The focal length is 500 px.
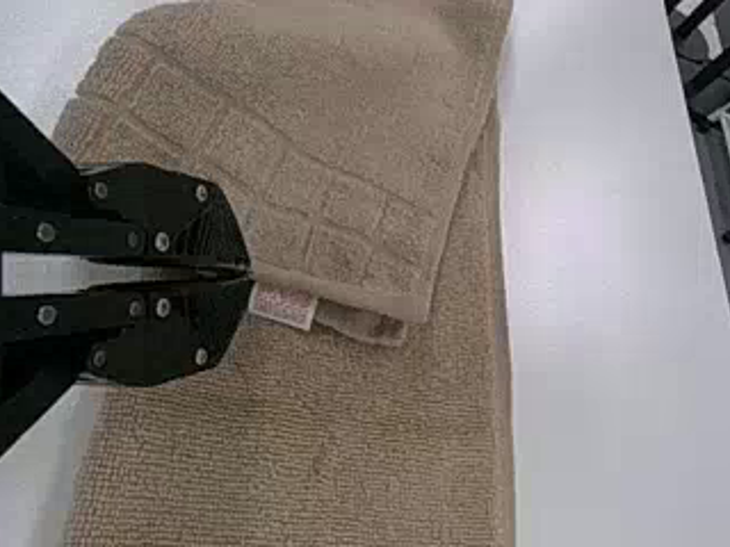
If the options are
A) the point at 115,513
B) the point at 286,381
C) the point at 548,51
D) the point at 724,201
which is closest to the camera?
the point at 115,513

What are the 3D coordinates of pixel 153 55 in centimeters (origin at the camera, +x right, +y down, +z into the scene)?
(-8.8, -9.2, 21.8)

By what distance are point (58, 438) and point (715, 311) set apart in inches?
14.04

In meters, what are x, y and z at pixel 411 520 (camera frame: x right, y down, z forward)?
(0.019, 0.099, 0.197)

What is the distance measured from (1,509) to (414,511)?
0.463 feet

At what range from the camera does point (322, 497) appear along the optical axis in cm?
19.2

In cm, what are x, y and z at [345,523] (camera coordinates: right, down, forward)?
(-0.7, 9.6, 19.1)

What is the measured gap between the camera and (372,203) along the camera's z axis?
0.244 meters

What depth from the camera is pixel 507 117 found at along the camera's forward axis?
1.031 ft

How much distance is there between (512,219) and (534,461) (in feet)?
0.434

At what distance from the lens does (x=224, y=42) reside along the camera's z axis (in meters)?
0.235

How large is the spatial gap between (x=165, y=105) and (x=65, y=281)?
8.2 centimetres

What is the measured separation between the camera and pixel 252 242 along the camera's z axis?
21.6 centimetres

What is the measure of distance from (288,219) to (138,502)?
121mm

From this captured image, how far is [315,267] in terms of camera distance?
0.724 feet

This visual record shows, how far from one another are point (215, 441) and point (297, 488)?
0.036 m

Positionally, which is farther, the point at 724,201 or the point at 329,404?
the point at 724,201

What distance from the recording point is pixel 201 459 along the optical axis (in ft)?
0.611

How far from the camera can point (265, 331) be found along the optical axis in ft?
0.692

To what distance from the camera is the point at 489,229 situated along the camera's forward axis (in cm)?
26.5

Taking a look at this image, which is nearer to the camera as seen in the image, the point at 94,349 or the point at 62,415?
the point at 94,349

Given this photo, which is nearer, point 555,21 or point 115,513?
point 115,513

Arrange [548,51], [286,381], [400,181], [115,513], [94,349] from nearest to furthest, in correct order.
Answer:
[94,349], [115,513], [286,381], [400,181], [548,51]
